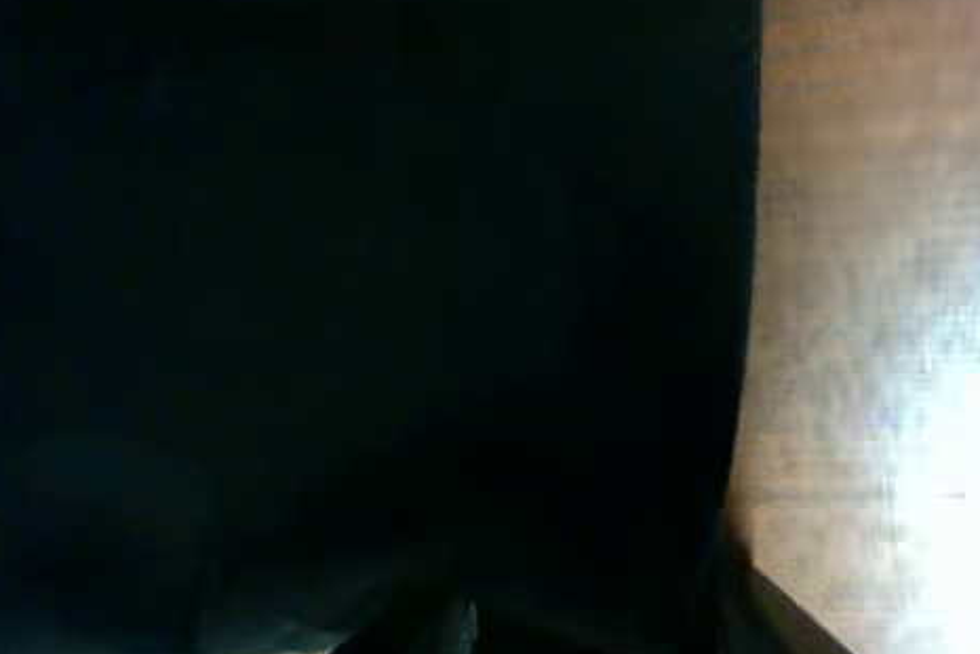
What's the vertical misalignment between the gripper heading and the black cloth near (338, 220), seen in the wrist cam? up by 52 mm
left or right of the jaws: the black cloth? left
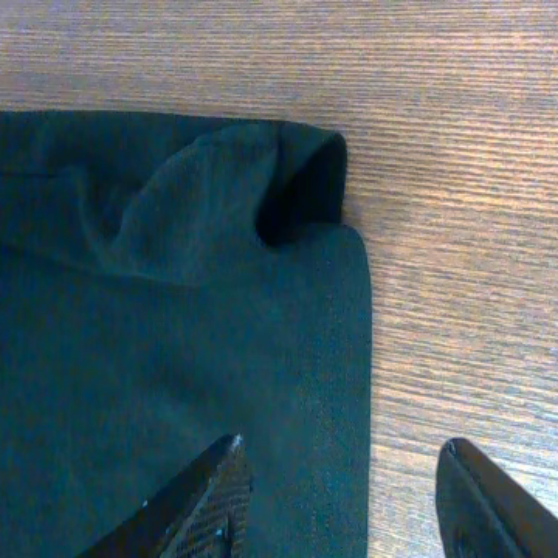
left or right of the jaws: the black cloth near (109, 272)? left
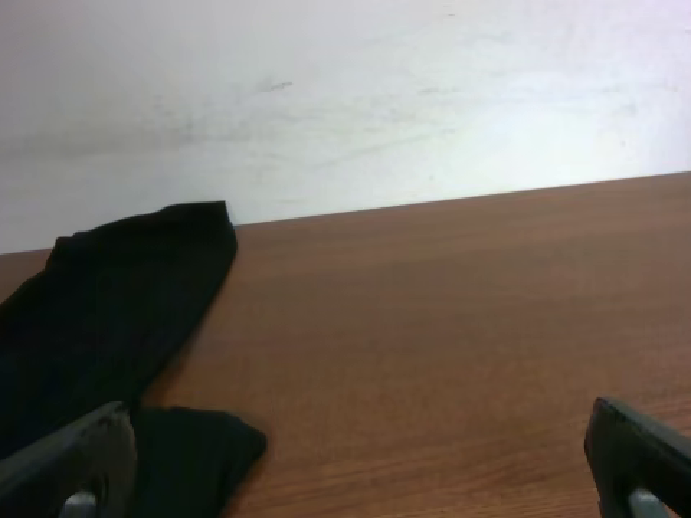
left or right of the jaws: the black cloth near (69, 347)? left
